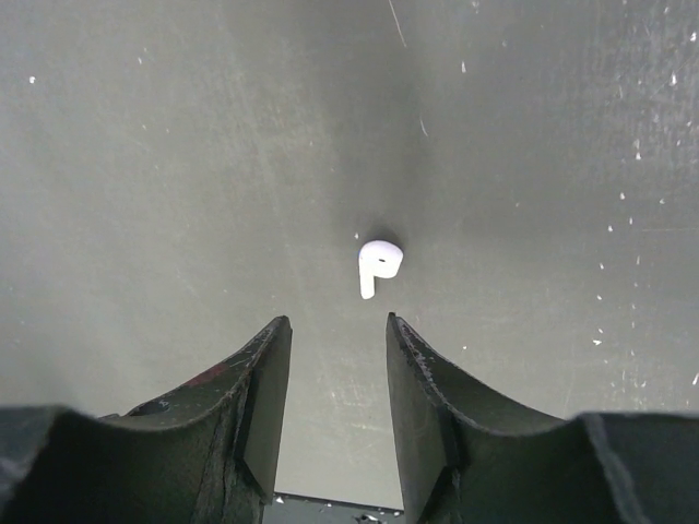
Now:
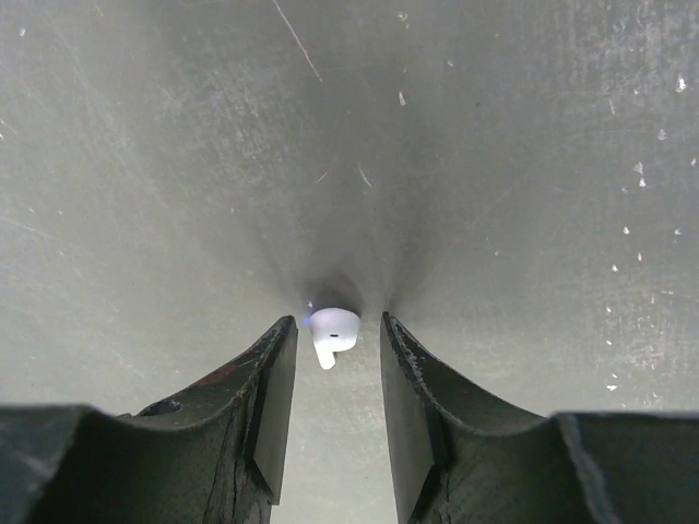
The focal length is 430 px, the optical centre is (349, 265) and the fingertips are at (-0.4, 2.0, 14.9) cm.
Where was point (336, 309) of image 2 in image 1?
[382, 242]
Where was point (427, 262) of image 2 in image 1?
[461, 206]
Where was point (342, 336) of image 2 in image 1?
[387, 263]
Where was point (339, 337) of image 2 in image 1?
[385, 263]
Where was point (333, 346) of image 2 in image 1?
[379, 271]
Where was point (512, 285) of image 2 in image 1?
[526, 234]
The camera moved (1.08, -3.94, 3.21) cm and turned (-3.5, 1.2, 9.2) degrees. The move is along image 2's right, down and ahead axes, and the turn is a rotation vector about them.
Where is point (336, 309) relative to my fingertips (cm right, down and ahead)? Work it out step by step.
In image 1: (382, 242)
Lens distortion: small
With the camera's turn undone = (382, 242) rotated by (3.5, -1.2, -9.2) degrees = (367, 211)
Disparity in y = 211 - 309 = -98 px
Pixels from centre = 211 - 265 = -54 px
Depth = (focal length * move down - pixels from centre * move ahead) / disparity = (430 * (-3.94) - (-54) * 3.21) / (-98) = (-1694.2 - (-173.34)) / (-98) = -1520.86 / (-98) = 15.5 cm
Right of the camera = (x - centre x) * depth / focal length = (336 - 349) * 15.5 / 430 = -0.5 cm
Down from the camera = (y - centre y) * depth / focal length = (309 - 265) * 15.5 / 430 = 1.6 cm
From the fingertips = (right, down, depth) - fingertips = (-0.5, 1.6, 15.5) - (-0.4, 2.0, 14.9) = (-0.1, -0.4, 0.6) cm
Between the fingers? maybe
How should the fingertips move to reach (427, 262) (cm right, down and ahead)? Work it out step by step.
In image 1: (461, 206)
Lens distortion: small
With the camera's turn undone = (461, 206) rotated by (3.5, -1.2, -9.2) degrees = (440, 163)
Disparity in y = 163 - 262 = -99 px
Pixels from centre = 163 - 265 = -102 px
Depth = (focal length * move down - pixels from centre * move ahead) / disparity = (430 * (-3.94) - (-102) * 3.21) / (-99) = (-1694.2 - (-327.42)) / (-99) = -1366.78 / (-99) = 13.8 cm
Right of the camera = (x - centre x) * depth / focal length = (427 - 349) * 13.8 / 430 = 2.5 cm
Down from the camera = (y - centre y) * depth / focal length = (262 - 265) * 13.8 / 430 = -0.1 cm
From the fingertips = (right, down, depth) - fingertips = (2.5, -0.1, 13.8) - (-0.4, 2.0, 14.9) = (2.9, -2.1, -1.1) cm
Between the fingers? no
